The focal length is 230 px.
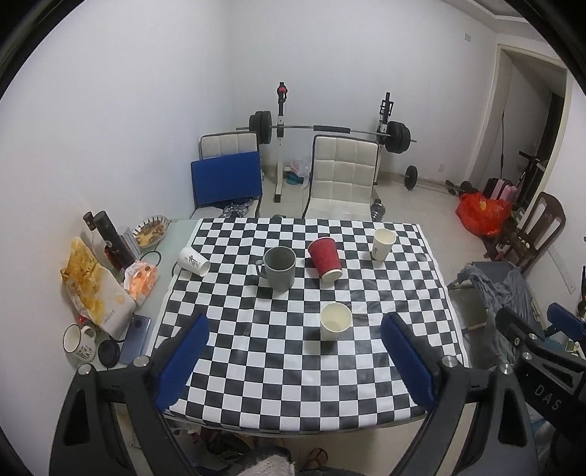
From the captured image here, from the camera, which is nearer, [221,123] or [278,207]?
[221,123]

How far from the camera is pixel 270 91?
6.291 ft

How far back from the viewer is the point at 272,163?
2526 mm

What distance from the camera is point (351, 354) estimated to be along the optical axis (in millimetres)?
497

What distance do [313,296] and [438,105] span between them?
8.643 feet

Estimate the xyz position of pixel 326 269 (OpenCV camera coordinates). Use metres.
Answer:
(0.092, 0.088, 0.622)

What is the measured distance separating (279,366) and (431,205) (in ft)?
8.319

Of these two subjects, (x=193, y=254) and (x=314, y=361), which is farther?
(x=193, y=254)

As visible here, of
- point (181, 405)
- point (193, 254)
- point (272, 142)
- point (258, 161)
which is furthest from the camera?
point (272, 142)

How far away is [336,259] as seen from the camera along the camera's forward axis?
642 mm

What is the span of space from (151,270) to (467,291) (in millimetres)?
2080

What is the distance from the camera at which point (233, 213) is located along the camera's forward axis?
4.528 feet

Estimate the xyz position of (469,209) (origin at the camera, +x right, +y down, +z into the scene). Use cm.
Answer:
(191.6, -33.7, 191.8)

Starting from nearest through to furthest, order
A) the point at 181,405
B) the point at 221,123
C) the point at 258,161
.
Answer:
1. the point at 181,405
2. the point at 258,161
3. the point at 221,123

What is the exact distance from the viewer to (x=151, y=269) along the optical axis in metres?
0.617

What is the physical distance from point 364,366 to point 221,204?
4.238 ft

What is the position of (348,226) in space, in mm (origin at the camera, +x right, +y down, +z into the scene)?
(208, -46, 842)

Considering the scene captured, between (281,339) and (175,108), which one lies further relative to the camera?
(175,108)

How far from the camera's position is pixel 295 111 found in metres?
2.069

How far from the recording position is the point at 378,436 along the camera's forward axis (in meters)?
0.793

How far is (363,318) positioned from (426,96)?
2528 mm

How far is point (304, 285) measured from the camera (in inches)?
25.62

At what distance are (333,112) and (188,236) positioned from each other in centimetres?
199.0
